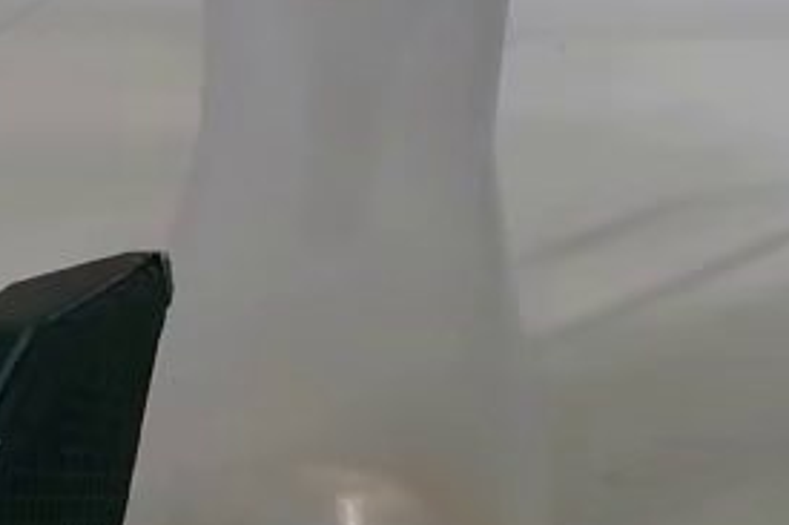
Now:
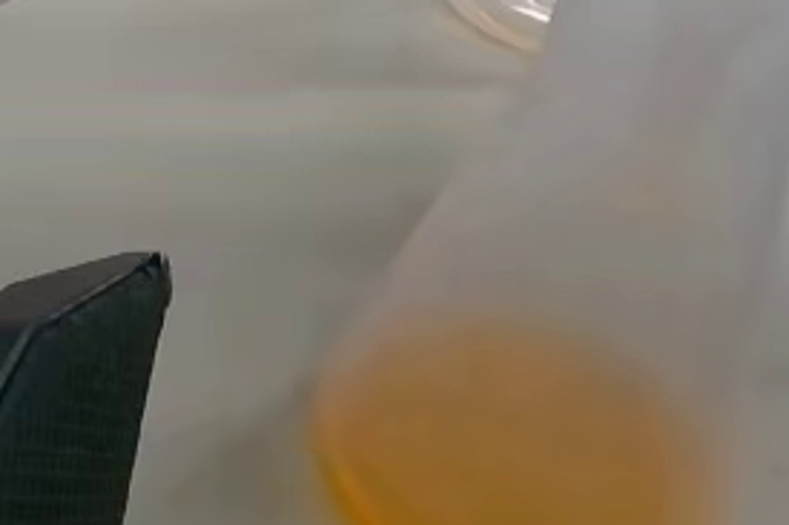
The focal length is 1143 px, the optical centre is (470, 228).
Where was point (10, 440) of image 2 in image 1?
on the gripper
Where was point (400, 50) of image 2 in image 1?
[168, 154]
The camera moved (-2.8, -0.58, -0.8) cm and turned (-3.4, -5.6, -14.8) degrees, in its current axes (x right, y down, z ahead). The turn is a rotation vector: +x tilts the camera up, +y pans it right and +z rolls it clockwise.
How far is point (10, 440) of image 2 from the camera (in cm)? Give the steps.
Same point in image 1: it moves with the camera, so can't triangulate
Depth ≈ 6.7 cm
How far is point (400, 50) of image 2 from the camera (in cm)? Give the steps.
Same point in image 1: (168, 154)
Lens distortion: small
Without the rotation = (168, 154) rotated by (3.4, 5.6, 14.8) degrees = (319, 29)
Shift in x = 319 − 400 = -81 px
Pixels from centre = 319 − 470 = -151 px
Depth = (focal length × move right − pixels from centre × move ahead) / shift = (1143 × (-2.8) − (-151) × (-0.8)) / (-81) = (-3200.4 − 120.8) / (-81) = -3321.2 / (-81) = 41.0 cm
